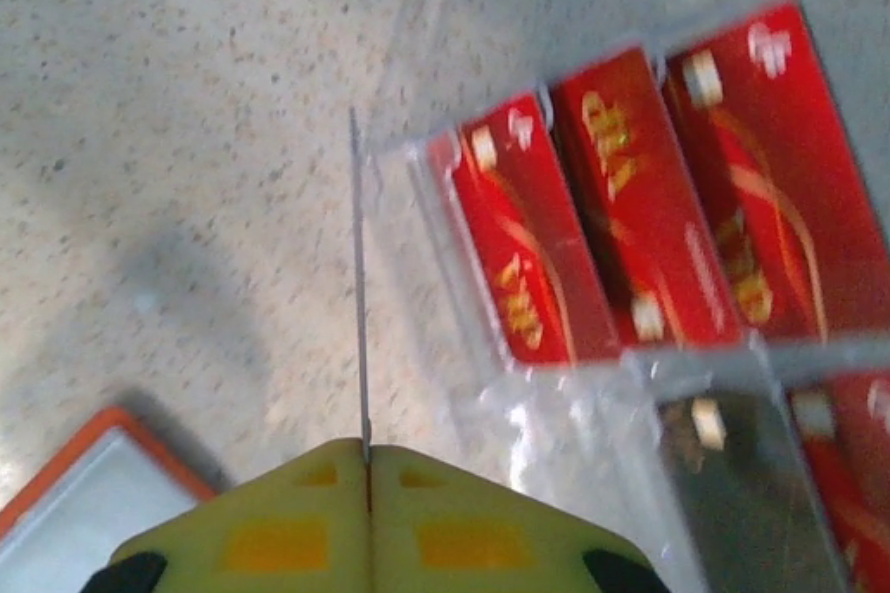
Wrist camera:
| the red credit card at (811,272) tip-to-tip length | 8 centimetres |
| the red credit card at (811,272) depth from viewpoint | 17 centimetres |
